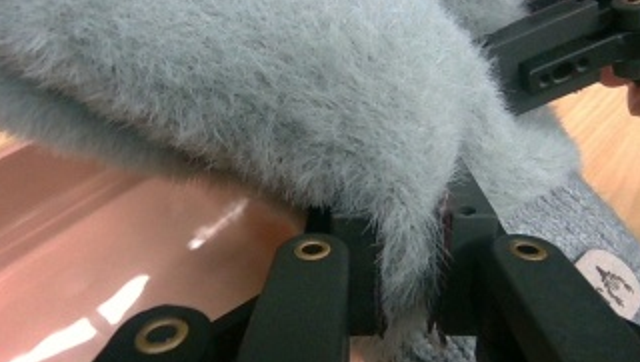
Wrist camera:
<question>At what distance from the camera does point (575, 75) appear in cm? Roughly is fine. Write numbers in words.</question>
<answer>ten centimetres</answer>
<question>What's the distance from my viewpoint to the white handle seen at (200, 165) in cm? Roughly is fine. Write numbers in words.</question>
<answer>white handle not visible</answer>
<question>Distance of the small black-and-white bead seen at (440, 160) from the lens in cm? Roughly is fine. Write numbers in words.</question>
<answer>no small black-and-white bead in this image</answer>
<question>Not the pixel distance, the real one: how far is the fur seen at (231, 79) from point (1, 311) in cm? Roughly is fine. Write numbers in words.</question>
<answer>twenty-three centimetres</answer>
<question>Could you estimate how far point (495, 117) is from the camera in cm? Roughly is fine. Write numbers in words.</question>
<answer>ten centimetres</answer>
